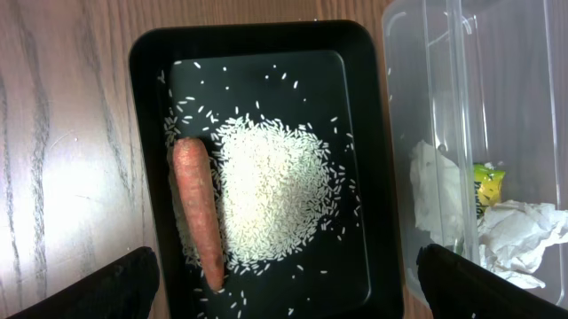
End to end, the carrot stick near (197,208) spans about 12.6 cm.
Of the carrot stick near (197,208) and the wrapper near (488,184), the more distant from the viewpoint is the wrapper.
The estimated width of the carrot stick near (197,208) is 2.3 cm.
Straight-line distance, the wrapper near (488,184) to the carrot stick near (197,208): 29.1 cm.
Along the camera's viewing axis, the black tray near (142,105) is 20.7 cm out.
